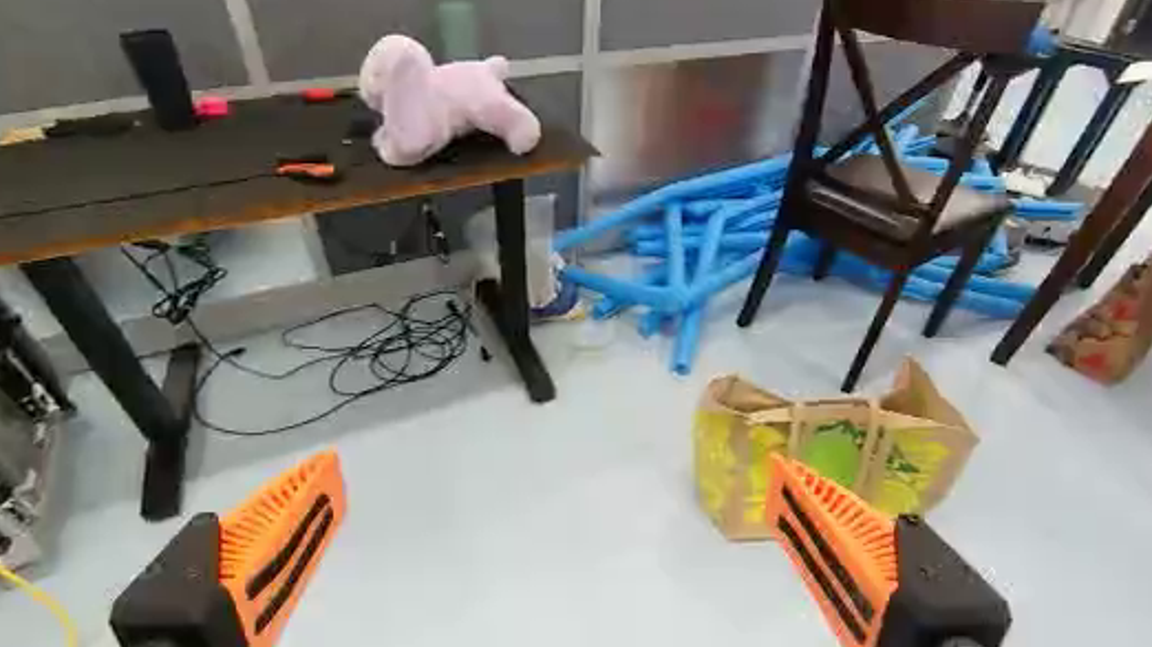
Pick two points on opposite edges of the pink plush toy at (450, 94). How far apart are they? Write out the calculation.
Physical size ≈ 24.4 cm
Endpoints: (366, 104), (506, 89)
Size in the image = √((506 - 366)² + (104 - 89)²) = 141 px
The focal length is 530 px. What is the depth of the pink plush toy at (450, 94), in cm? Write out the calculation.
Distance = focal length · physical size / size in the image = 530 · 24.4 / 141 = 91.7 cm
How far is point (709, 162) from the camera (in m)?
1.907
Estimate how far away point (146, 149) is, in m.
0.973
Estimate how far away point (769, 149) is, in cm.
199.2
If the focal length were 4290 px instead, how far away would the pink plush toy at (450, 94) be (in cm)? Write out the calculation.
Distance = focal length · physical size / size in the image = 4290 · 24.4 / 141 = 742.4 cm
